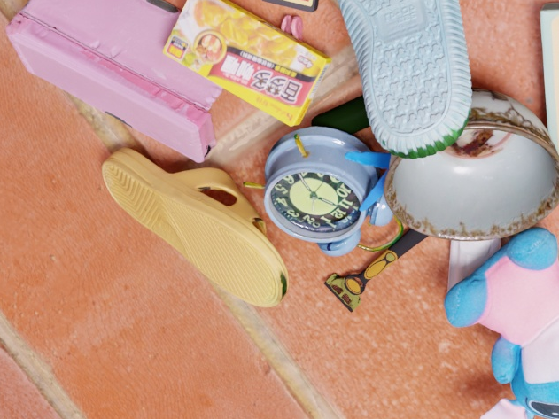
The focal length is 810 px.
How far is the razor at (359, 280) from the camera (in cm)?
85.5
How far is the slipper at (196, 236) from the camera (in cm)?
86.2
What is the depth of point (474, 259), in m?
0.811
